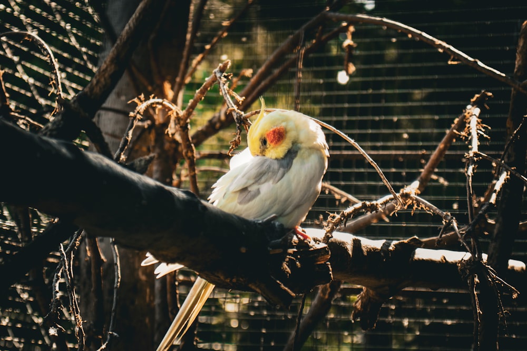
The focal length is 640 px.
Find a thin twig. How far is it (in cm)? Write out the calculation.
Pixel: (471, 158)
Edges: (468, 220), (476, 107)
Size in the image = √((476 − 468)² + (220 − 107)²) = 113 px
Physical size ≈ 11.0 cm
Depth = focal length × physical size ÷ size in the image = 640 × 11.0 ÷ 113 = 62.3 cm
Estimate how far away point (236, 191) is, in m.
0.683
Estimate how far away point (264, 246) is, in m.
0.508
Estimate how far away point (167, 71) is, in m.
0.903
